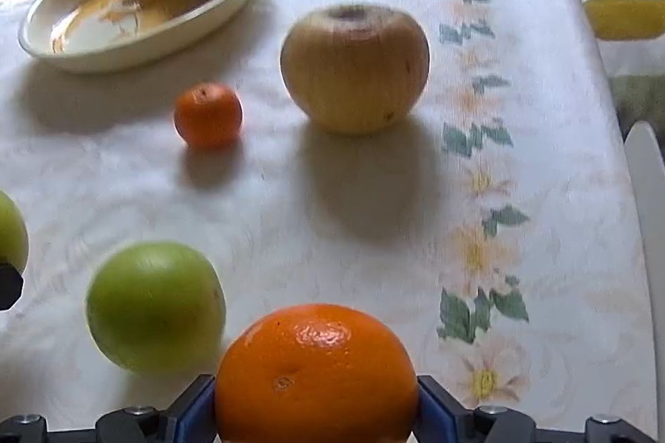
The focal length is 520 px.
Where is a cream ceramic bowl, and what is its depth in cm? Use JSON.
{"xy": [82, 25], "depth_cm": 35.1}
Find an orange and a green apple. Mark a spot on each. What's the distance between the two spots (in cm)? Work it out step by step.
Orange: at (318, 386), depth ≈ 11.2 cm
Green apple: at (156, 310), depth ≈ 16.8 cm
Gap in the image plane ≈ 5.5 cm
Depth gap = 16.8 - 11.2 = 5.6 cm
Straight-line distance = √(gap in the image plane² + depth gap²) = √(5.5² + 5.6²) = 7.8 cm
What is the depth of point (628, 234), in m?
0.193
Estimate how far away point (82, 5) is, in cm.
36.8
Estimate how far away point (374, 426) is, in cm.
11.2
